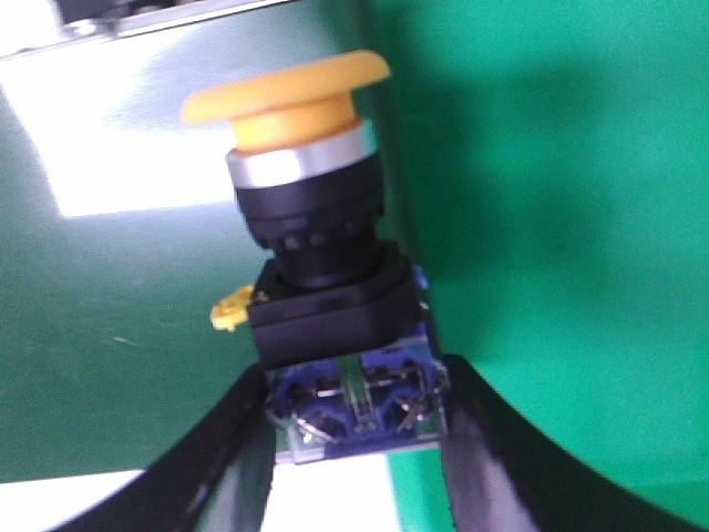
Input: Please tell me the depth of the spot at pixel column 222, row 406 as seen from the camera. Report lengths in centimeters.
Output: Roughly 9.4 centimeters
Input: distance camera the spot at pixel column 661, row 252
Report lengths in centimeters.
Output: Roughly 24.3 centimeters
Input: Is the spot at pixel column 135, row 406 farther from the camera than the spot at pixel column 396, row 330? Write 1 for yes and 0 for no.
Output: 1
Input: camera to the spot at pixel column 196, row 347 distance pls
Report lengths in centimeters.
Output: Roughly 19.9 centimeters
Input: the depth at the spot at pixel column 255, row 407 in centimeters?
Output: Roughly 9.3 centimeters
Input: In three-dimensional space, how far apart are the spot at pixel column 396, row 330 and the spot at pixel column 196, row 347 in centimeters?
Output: Roughly 12.2 centimeters
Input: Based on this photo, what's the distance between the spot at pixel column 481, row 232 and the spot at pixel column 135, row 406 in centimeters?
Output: Roughly 16.1 centimeters
